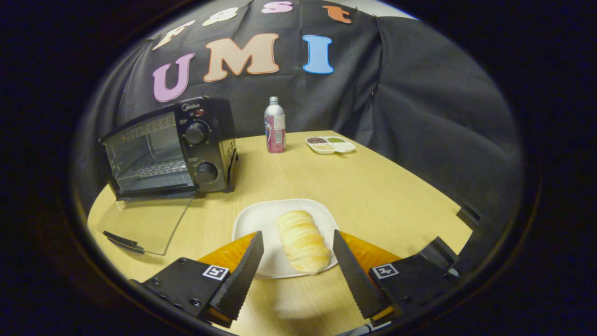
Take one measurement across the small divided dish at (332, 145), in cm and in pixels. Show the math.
Actual span ≈ 16.3 cm
Edge pixels: (308, 145), (355, 145)
Span in pixels = 355 - 308 = 47 px
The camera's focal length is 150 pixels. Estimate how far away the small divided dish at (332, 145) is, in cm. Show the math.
Distance = focal length · actual span / span in pixels = 150 · 16.3 / 47 = 52.0 cm
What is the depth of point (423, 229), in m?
0.193
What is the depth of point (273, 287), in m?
0.125
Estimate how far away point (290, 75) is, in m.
0.561
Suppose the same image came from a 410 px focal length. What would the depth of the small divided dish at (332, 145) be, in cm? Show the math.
Distance = focal length · actual span / span in pixels = 410 · 16.3 / 47 = 142.2 cm
